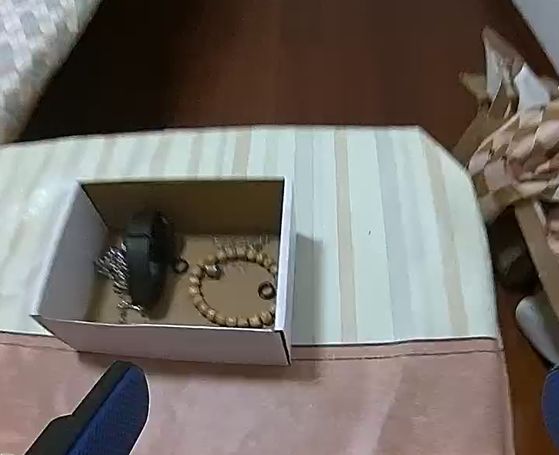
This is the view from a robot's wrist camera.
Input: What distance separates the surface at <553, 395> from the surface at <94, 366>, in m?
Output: ~0.335 m
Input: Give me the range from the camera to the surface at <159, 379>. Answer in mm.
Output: ~337 mm
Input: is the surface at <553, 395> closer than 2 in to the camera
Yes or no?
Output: no
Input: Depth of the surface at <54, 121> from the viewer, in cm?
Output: ~117.6 cm
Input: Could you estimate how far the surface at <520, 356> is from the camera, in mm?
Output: ~735 mm
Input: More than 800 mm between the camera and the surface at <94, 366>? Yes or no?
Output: no
